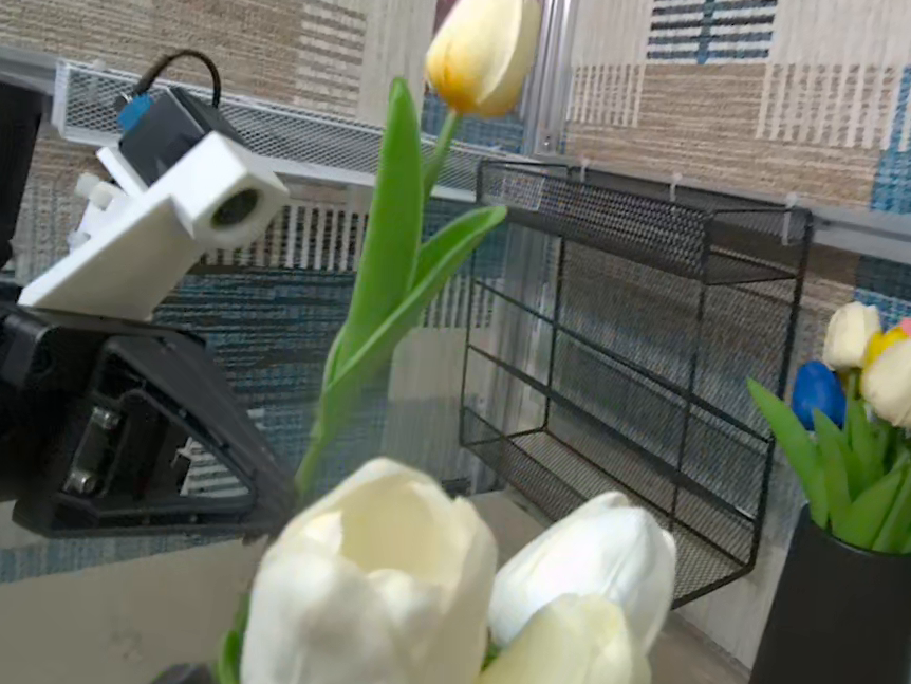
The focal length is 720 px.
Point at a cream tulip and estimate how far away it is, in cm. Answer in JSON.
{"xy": [365, 640], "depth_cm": 9.2}
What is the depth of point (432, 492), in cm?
10.4
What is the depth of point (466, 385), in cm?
90.5
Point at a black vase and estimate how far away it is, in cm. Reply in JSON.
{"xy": [830, 679], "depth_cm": 41.3}
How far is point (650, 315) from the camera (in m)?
0.737
